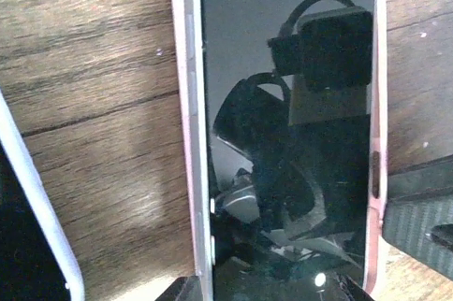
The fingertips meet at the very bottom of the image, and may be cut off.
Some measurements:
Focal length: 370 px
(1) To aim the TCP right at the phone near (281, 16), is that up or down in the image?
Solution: up
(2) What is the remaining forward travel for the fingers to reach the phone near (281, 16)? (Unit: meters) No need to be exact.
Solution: 0.05 meters
